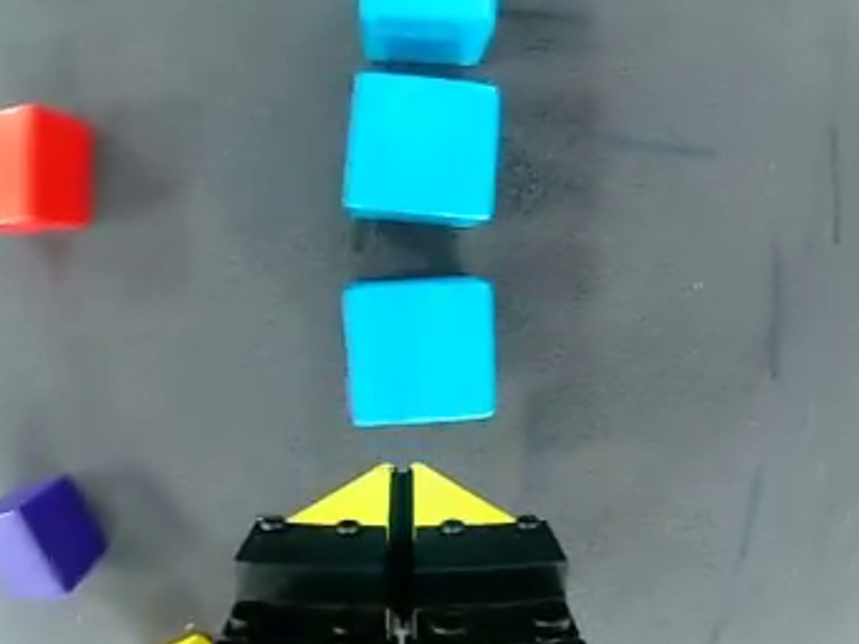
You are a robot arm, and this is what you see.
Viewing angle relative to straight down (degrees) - 8°
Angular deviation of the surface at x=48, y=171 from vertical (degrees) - 2°
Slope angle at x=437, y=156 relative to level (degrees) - 2°
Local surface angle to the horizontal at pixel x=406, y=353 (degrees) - 1°
